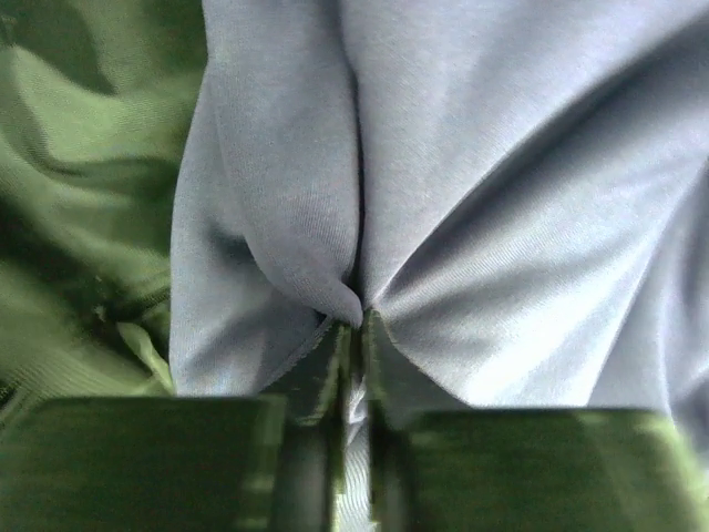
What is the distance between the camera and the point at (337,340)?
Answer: Approximately 11.4 centimeters.
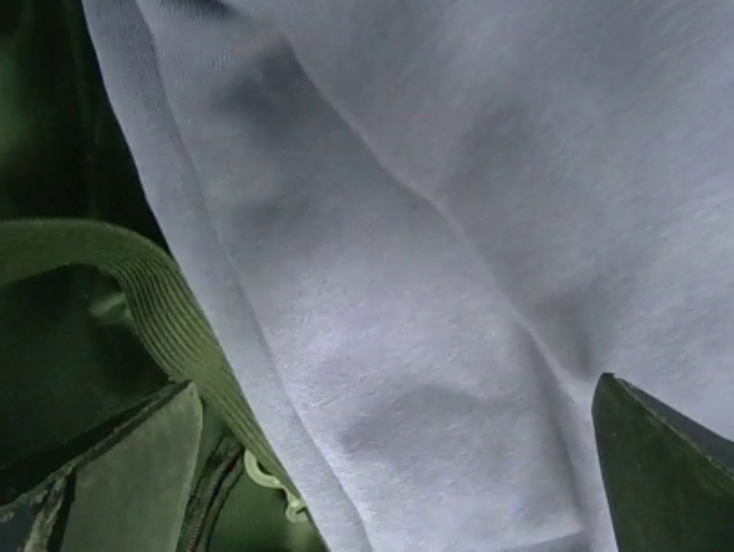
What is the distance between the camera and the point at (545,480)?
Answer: Approximately 18.0 centimeters.
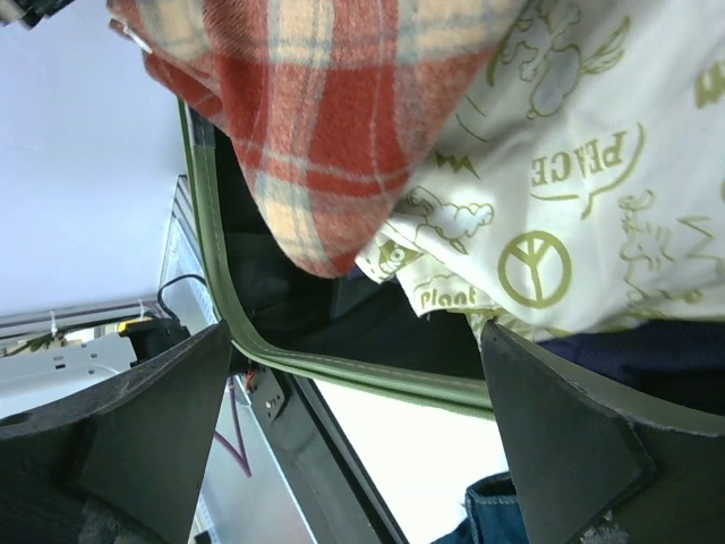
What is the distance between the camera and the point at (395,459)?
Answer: Approximately 39.5 centimeters.
